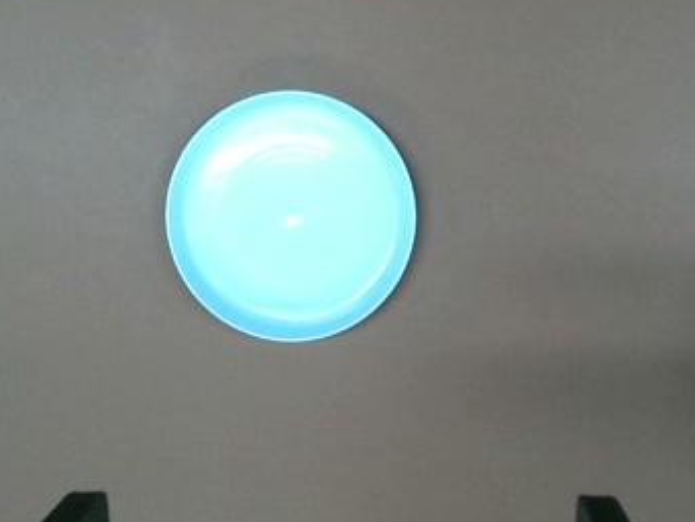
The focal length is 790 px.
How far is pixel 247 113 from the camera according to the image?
1.926 feet

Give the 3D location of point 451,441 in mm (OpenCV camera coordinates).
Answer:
(81, 139, 612)

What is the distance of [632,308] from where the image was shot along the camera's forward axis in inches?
23.31

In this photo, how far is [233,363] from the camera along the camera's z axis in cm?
62.0

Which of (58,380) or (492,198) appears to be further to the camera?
(58,380)

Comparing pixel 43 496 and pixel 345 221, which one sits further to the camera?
pixel 43 496

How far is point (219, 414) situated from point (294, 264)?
0.134 metres

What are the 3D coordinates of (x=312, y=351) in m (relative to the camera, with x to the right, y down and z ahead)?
(-0.026, 0.069, 0.614)

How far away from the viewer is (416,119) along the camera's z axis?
59.2 cm

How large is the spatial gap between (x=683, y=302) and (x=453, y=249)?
0.180 m

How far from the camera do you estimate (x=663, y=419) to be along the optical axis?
59.8 cm

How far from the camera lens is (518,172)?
0.589 m

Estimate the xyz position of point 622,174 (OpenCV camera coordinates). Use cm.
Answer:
(20.8, -6.5, 58.3)

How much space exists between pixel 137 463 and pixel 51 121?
0.898ft

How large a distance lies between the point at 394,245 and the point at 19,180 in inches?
11.55

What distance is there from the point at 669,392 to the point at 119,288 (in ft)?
1.416

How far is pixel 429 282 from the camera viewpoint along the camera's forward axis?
23.71 inches

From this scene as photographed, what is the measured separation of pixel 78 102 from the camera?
0.610 meters

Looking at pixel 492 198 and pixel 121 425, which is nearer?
pixel 492 198

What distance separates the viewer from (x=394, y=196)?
58.7 cm

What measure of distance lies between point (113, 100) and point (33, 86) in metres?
0.062
